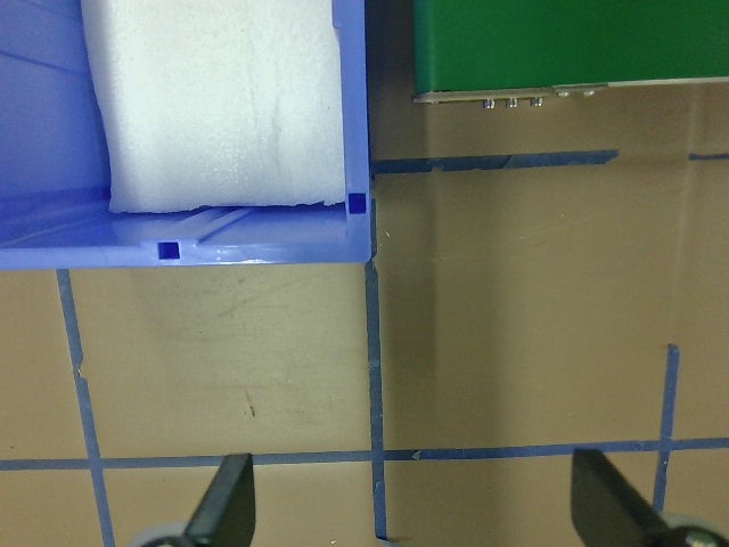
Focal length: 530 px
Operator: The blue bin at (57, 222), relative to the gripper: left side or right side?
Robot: left
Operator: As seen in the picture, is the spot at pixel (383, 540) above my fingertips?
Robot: no
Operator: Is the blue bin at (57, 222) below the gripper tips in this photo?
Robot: no
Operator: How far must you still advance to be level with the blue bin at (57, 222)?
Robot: 6.4 inches
